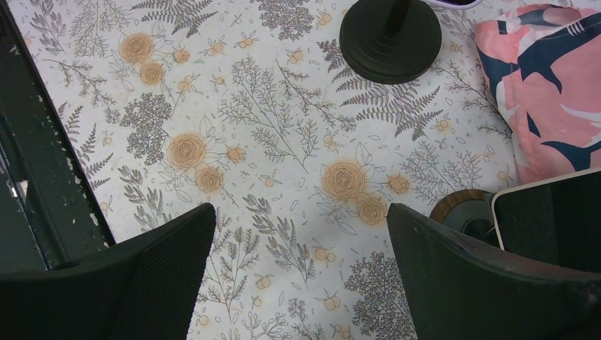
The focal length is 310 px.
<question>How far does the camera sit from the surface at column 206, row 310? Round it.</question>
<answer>About 12 inches.</answer>
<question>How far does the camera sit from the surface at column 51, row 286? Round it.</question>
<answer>About 2 inches.</answer>
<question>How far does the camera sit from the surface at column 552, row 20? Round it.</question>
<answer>About 13 inches.</answer>
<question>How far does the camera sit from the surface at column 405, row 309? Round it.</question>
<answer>About 11 inches.</answer>
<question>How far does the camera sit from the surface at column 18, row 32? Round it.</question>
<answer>About 15 inches.</answer>
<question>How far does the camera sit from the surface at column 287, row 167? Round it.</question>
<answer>About 13 inches.</answer>
